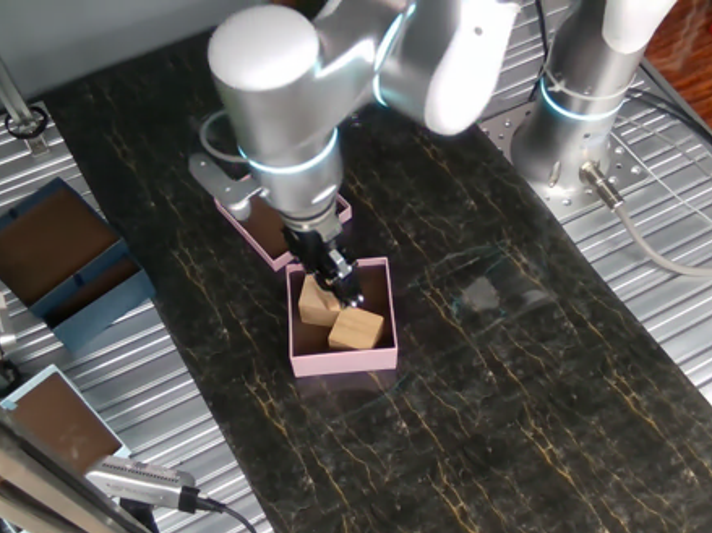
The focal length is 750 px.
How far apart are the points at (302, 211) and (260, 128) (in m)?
0.131
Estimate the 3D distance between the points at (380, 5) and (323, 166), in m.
0.163
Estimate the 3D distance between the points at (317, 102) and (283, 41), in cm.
7.9
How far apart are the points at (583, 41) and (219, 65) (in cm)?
54.8
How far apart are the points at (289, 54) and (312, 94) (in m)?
0.055
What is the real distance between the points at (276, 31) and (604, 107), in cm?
61.1
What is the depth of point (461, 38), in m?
0.645
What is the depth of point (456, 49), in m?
0.648
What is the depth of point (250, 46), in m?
0.602
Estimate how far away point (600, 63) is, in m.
0.990
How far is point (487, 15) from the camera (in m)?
0.641
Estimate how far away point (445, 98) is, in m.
0.660
